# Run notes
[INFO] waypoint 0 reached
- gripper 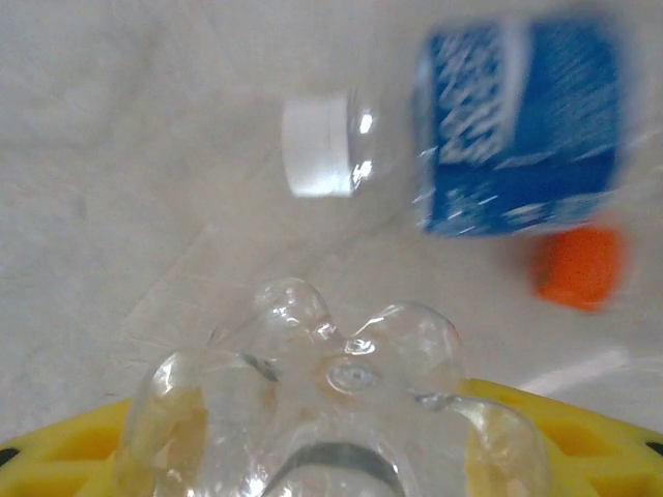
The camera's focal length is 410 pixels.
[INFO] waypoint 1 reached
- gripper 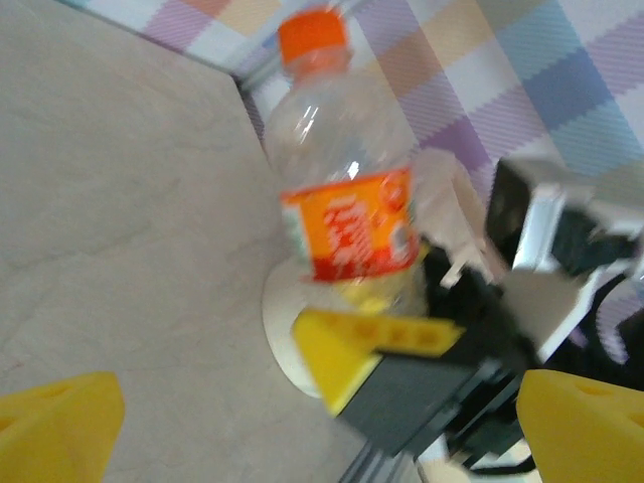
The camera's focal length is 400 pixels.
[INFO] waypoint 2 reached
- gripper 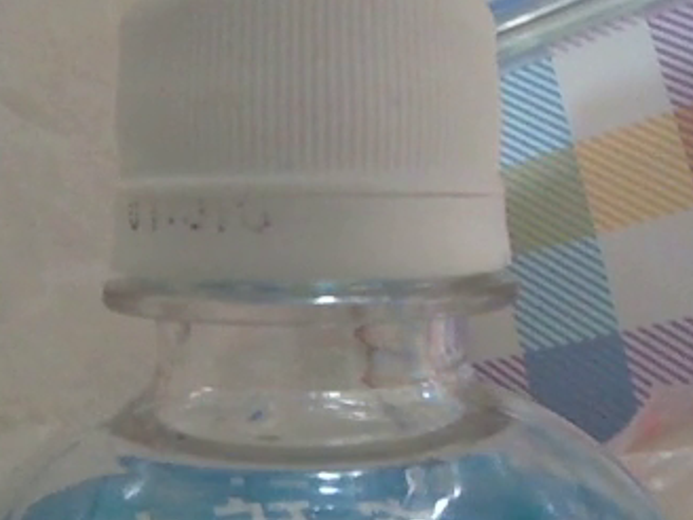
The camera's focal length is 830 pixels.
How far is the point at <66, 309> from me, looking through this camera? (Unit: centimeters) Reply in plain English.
Its depth is about 39.0 cm.
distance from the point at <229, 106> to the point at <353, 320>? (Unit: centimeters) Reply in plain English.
Looks like 1.8 cm.
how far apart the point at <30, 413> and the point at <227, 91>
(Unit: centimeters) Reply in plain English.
Around 33.0 cm.
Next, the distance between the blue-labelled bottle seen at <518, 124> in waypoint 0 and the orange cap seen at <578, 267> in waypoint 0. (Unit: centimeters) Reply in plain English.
6.2 cm or so.
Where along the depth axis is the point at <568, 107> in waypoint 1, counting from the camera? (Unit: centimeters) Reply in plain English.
57.6 cm from the camera.
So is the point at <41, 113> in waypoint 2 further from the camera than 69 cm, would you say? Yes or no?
no
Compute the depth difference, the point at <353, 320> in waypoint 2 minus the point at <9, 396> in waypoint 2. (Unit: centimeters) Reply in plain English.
I'd say -28.7 cm.
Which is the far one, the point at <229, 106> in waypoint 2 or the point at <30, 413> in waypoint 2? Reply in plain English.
The point at <30, 413> in waypoint 2 is the farther one.
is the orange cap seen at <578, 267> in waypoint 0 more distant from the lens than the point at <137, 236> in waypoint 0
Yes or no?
no
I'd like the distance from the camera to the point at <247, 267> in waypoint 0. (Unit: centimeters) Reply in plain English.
I'd estimate 17.6 cm.
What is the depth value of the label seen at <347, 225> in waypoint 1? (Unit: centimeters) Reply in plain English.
Approximately 16.0 cm.
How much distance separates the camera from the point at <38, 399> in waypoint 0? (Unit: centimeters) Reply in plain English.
19.6 cm from the camera.
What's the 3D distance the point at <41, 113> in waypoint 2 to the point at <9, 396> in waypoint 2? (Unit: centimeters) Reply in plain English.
Close to 14.5 cm.
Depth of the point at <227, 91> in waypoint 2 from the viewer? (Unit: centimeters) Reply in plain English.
Somewhere near 6.2 cm.
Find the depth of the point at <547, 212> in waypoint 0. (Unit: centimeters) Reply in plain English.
I'd say 11.1 cm.
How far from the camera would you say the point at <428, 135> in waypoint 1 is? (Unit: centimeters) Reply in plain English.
It's roughly 67.5 cm from the lens.
